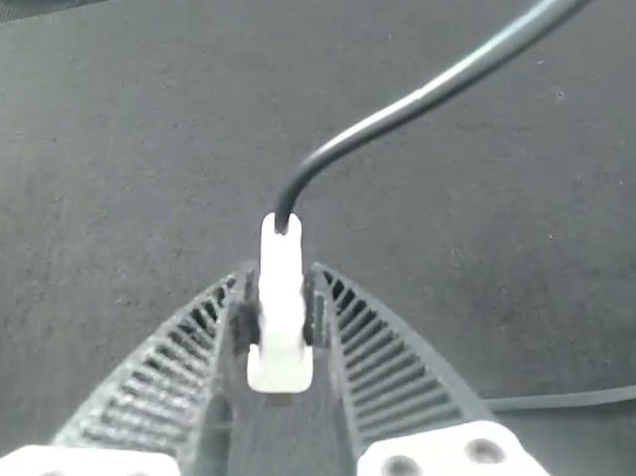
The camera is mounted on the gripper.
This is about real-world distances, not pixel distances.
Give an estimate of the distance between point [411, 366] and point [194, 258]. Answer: roughly 18.4 centimeters
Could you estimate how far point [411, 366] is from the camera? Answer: It's 9.9 centimeters away.
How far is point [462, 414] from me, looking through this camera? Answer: 8.7 centimeters from the camera.
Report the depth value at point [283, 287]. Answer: I'd estimate 12.7 centimeters.
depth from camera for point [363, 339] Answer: About 10.6 centimeters from the camera.
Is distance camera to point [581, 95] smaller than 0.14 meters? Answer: No.
